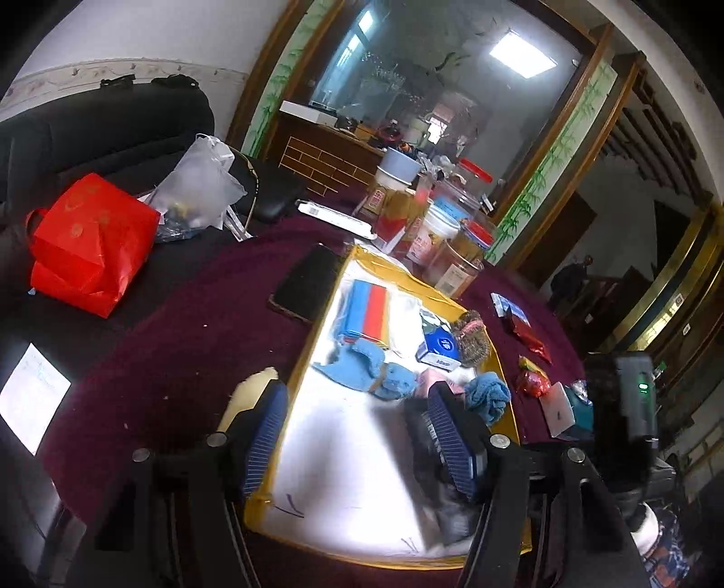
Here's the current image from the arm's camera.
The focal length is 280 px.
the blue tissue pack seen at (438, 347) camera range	30.0 cm
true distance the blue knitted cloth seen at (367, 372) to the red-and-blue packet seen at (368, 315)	6.6 cm
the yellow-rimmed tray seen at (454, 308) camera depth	37.7 cm
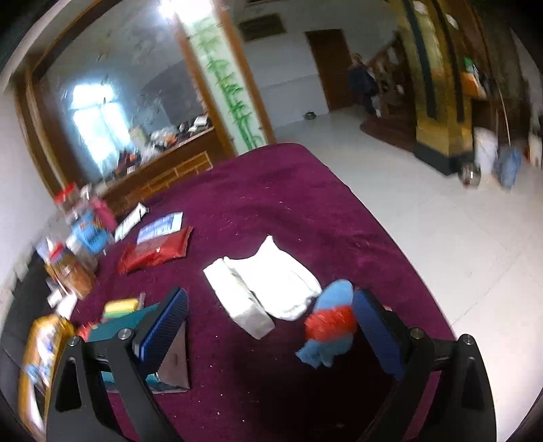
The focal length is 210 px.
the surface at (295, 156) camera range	48.4 cm
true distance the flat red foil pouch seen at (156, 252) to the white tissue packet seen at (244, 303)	24.7 cm
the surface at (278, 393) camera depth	13.1 cm
